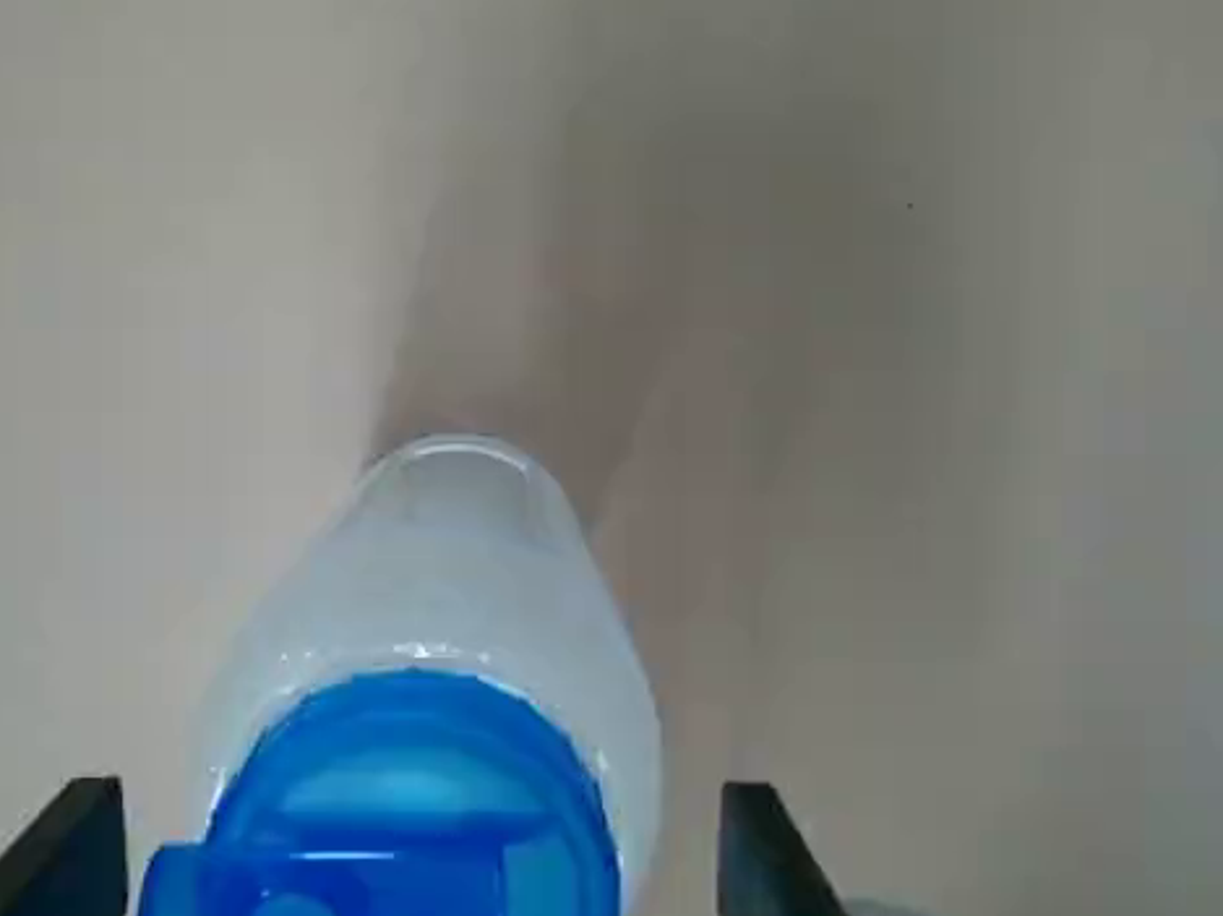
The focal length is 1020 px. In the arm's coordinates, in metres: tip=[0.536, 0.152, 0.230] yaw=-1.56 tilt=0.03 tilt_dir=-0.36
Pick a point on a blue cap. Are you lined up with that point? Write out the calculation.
Blue cap: at (387, 909)
Spot straight below the gripper: (428, 796)
Error right in the picture ≈ -0.005 m
Error up in the picture ≈ -0.010 m
Picture right, in the arm's axes = (cos(yaw), sin(yaw)) = (cos(-1.56), sin(-1.56)) = (0.011, -1.000)
Picture up, in the arm's axes = (-sin(yaw), cos(yaw)) = (1.000, 0.011)
Move = error right * picture right + error up * picture up = -0.005 * (0.011, -1.000) + (-0.010) * (1.000, 0.011) = (-0.010, 0.005) m
Goal = tip + move = (0.536, 0.152) + (-0.010, 0.005) = (0.526, 0.157) m
Distance to move = sqrt((-0.010)^2 + 0.005^2) = 0.011 m
Lined up (within 0.02 m)? 0.011 < 0.02, so yes
